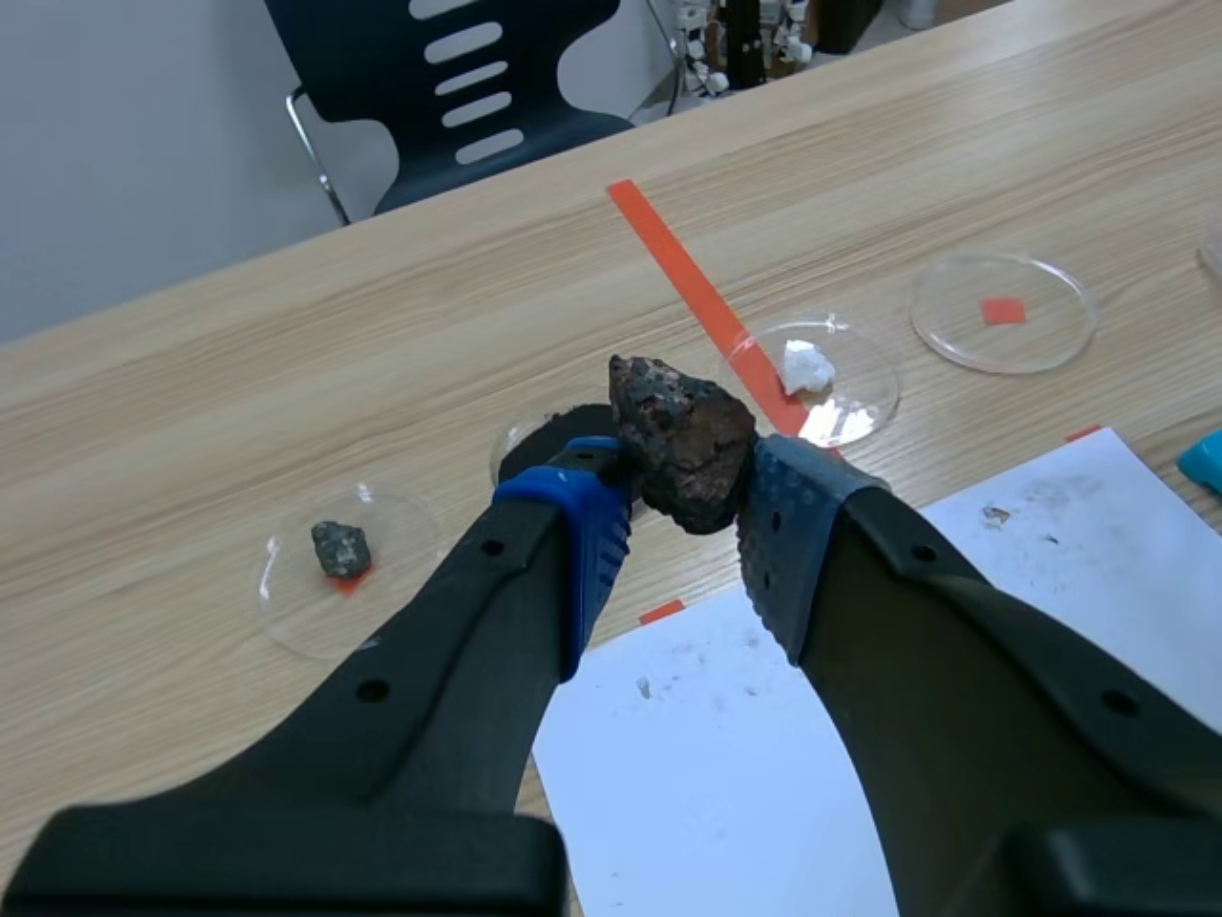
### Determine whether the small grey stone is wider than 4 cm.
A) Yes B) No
B

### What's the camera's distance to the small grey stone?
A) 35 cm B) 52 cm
A

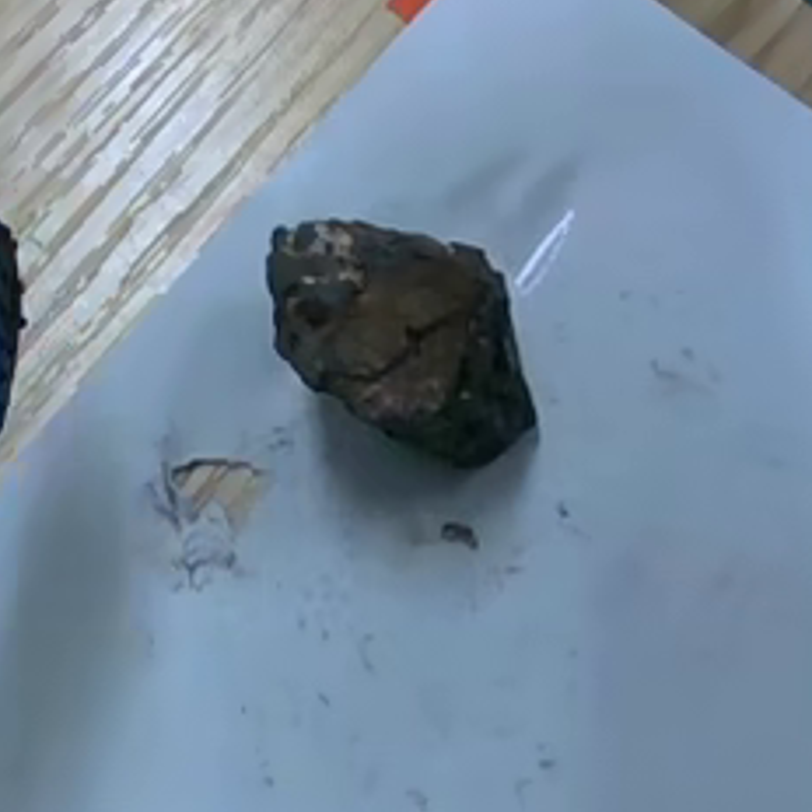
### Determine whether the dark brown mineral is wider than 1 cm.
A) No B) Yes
B

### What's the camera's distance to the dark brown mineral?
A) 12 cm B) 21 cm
A

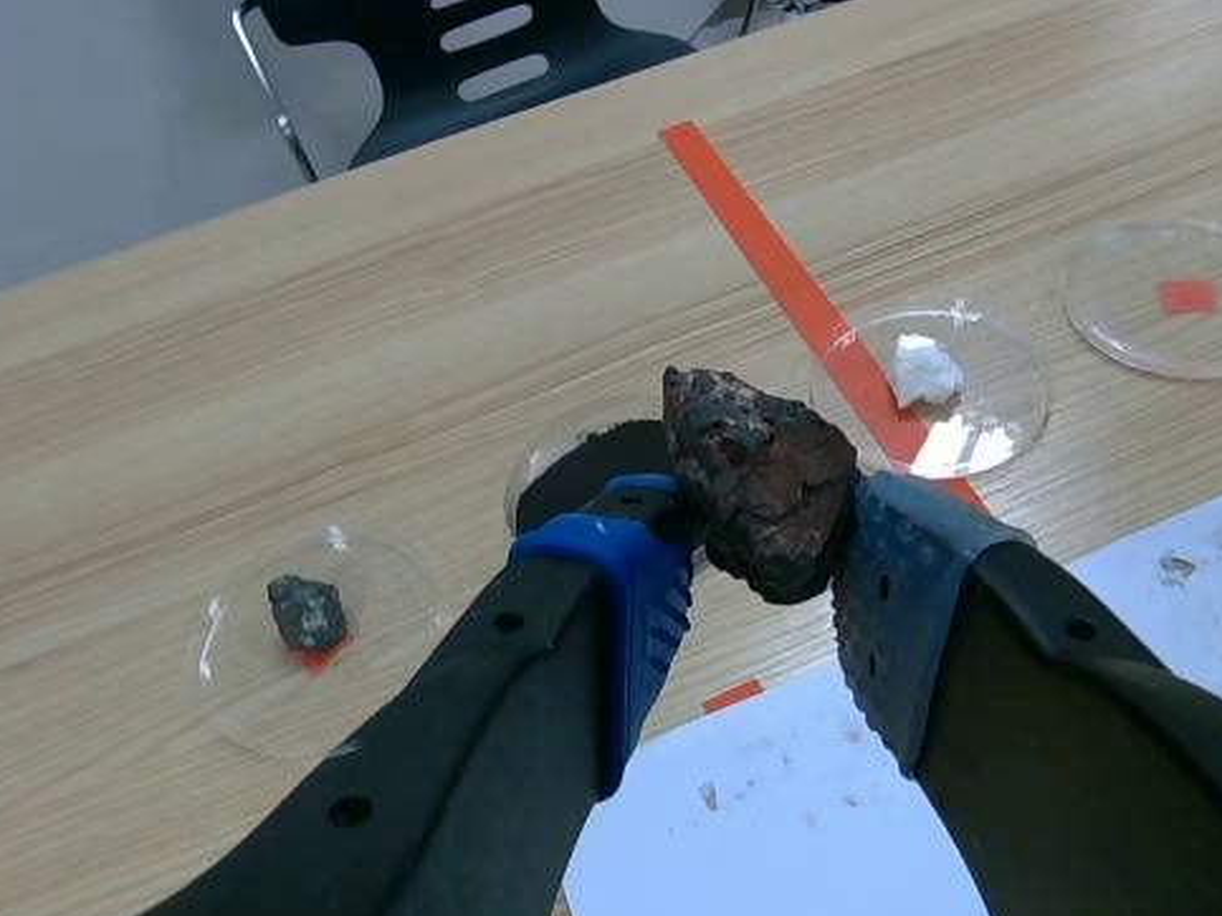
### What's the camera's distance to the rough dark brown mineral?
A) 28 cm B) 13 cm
B

